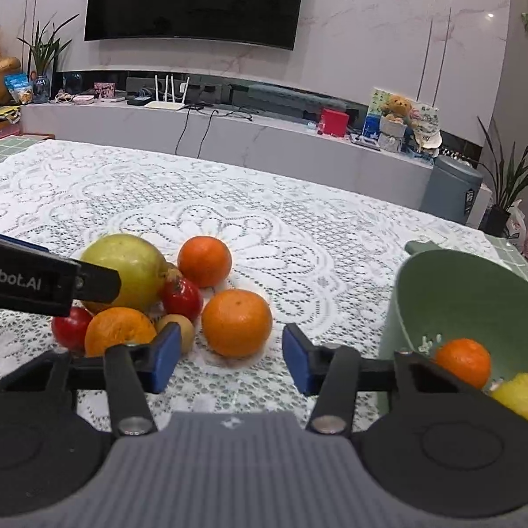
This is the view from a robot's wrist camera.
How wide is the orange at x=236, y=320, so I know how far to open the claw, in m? 0.046 m
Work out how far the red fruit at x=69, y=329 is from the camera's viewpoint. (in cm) 19.3 cm
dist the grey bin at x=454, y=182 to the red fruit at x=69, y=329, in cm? 149.3 cm
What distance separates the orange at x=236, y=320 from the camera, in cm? 20.6 cm
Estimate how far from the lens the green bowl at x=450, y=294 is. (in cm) 22.8 cm
